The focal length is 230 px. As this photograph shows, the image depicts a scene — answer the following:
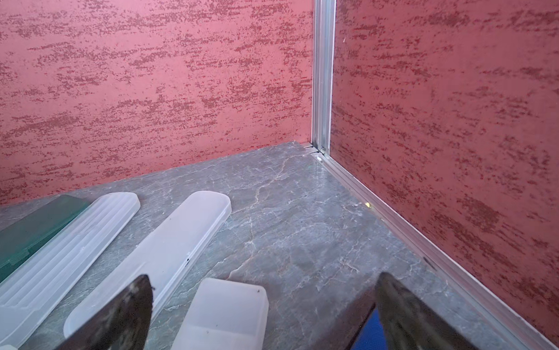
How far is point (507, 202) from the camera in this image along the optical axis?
10.24 inches

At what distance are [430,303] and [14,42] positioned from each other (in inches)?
25.18

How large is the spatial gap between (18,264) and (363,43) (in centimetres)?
58.6

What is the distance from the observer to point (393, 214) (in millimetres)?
394

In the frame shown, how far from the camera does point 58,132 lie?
0.38 metres

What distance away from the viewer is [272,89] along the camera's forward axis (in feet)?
1.61

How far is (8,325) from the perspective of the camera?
0.20 metres

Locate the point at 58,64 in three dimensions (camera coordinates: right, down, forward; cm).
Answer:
(-37.1, -17.2, 33.9)

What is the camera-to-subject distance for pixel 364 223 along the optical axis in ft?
1.06

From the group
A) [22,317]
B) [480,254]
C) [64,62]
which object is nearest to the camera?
[22,317]

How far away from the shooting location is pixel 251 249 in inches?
11.53

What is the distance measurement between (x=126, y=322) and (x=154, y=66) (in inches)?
16.97

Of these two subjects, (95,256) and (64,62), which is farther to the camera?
(64,62)

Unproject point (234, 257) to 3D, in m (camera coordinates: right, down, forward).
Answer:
(-0.057, 0.094, 0.283)

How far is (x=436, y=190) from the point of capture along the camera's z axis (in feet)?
1.09

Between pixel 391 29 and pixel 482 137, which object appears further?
pixel 391 29

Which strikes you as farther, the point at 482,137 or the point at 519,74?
the point at 482,137

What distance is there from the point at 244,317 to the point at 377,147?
341 mm

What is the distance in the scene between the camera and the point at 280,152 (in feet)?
1.65

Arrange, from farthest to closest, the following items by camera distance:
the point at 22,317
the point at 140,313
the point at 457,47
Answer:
the point at 457,47, the point at 22,317, the point at 140,313

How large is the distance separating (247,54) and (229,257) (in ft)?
1.17

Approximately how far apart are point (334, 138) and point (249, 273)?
0.38 meters

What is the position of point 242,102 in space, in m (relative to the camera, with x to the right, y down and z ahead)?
(-0.081, -0.147, 0.480)
